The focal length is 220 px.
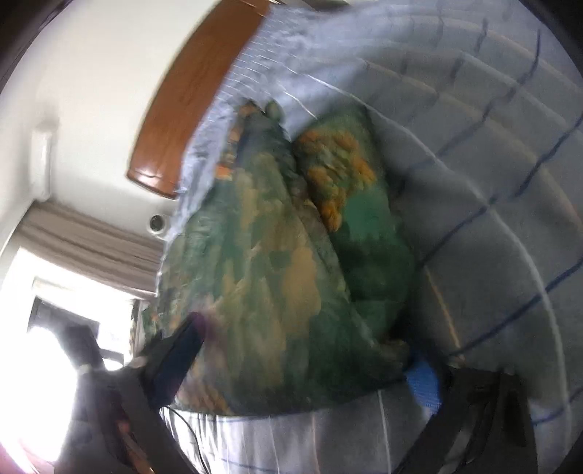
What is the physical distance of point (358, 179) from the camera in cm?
11.5

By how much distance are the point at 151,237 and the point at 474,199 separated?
8.791 ft

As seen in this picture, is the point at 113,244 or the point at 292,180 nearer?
the point at 292,180

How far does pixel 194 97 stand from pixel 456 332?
5.702ft

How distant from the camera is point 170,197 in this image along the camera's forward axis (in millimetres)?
1734

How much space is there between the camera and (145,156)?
55.66 inches

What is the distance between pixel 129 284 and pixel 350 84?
2.340 metres

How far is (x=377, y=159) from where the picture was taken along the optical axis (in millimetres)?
132

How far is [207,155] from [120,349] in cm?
264.1

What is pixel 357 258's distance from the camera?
0.319 feet

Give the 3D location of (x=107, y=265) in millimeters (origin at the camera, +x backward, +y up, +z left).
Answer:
(-1646, -149, 1849)

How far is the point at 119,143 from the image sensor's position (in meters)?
1.314

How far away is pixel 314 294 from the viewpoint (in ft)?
0.299

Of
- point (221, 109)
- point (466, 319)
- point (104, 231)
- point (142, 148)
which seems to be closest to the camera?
point (466, 319)

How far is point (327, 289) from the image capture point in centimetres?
8.8

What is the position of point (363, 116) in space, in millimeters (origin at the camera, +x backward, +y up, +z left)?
(-170, 121, -63)

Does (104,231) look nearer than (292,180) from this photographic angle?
No
